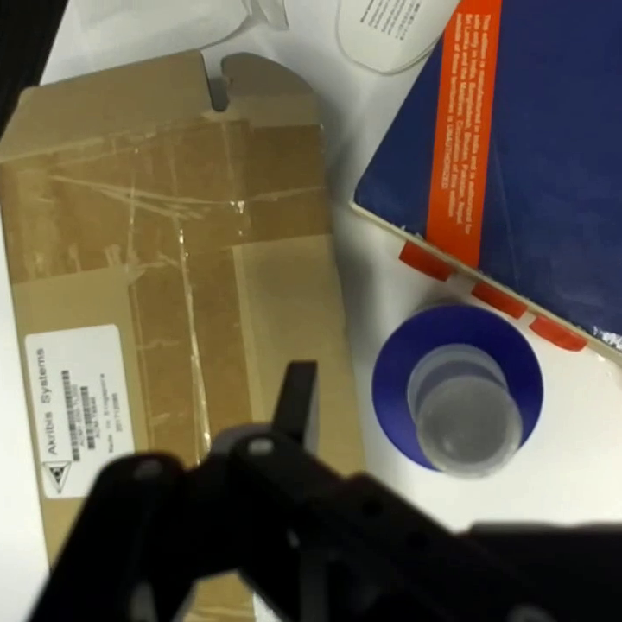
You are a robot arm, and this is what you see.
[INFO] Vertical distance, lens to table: 32.5 cm
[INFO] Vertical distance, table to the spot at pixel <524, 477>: 0.0 cm
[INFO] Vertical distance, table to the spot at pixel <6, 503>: 0.0 cm
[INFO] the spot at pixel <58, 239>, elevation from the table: 5.2 cm
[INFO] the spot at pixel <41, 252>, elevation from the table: 5.0 cm
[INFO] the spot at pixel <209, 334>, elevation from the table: 5.9 cm
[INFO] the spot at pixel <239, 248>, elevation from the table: 6.1 cm
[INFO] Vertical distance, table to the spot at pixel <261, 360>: 5.9 cm
